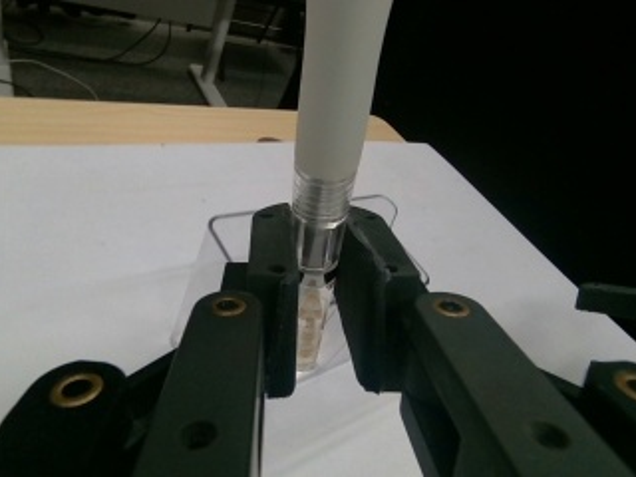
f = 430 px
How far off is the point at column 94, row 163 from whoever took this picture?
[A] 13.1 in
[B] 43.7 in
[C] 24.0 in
A
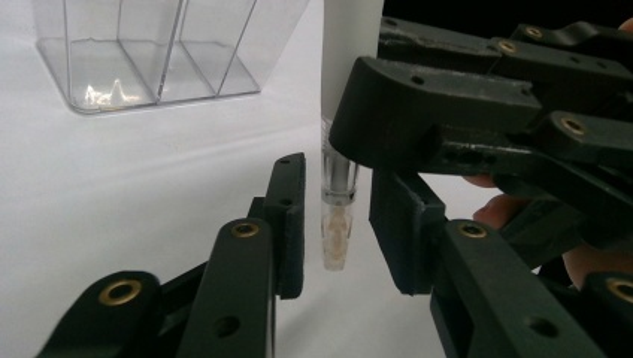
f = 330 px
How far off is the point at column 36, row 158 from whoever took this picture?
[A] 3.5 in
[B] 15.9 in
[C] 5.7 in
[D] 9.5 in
C
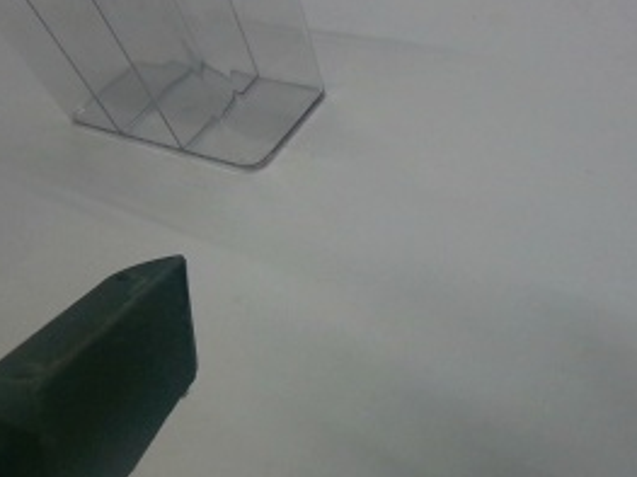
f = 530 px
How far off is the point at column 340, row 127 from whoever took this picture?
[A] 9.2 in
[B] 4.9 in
A
